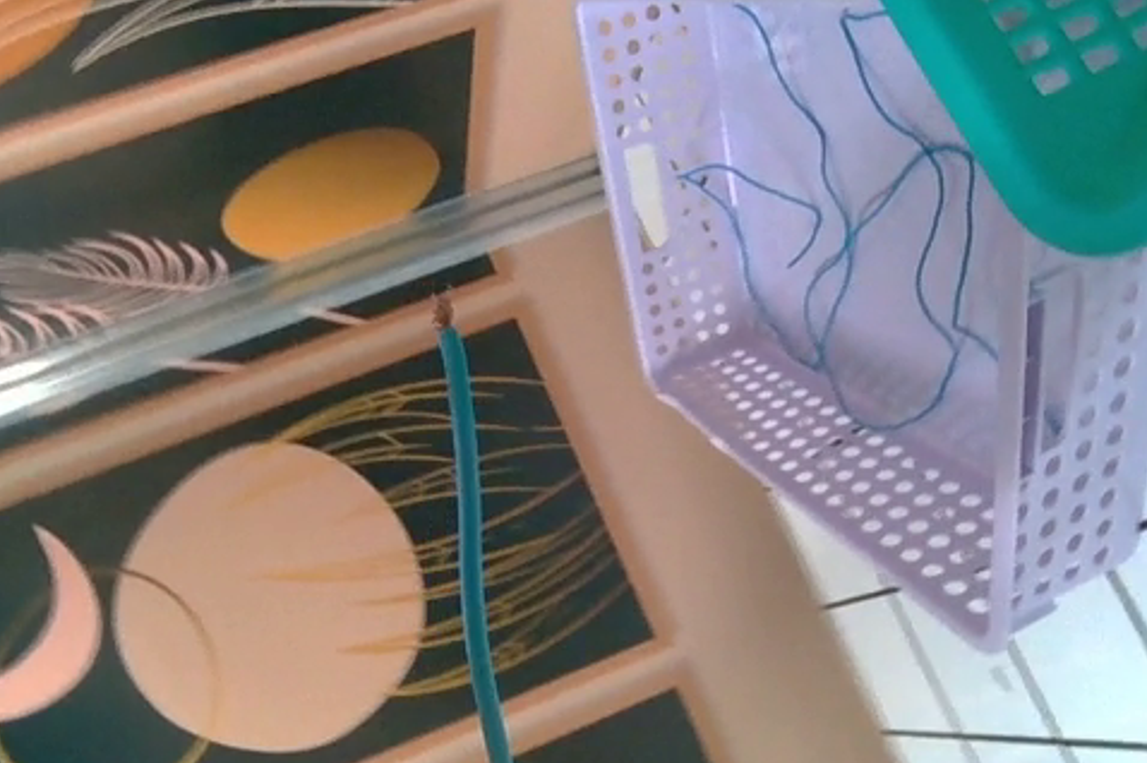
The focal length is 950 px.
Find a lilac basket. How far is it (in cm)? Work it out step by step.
Pixel: (929, 375)
Endpoints: (582, 37), (1139, 511)
Span in pixels = √((1139 - 582)² + (511 - 37)²) = 731 px
True span ≈ 37.6 cm
Distance = focal length · true span / span in pixels = 950 · 37.6 / 731 = 48.9 cm
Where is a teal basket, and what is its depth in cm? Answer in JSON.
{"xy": [1083, 32], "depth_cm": 25.0}
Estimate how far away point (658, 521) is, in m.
0.81
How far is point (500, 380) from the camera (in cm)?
83.8
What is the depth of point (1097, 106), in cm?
24.5
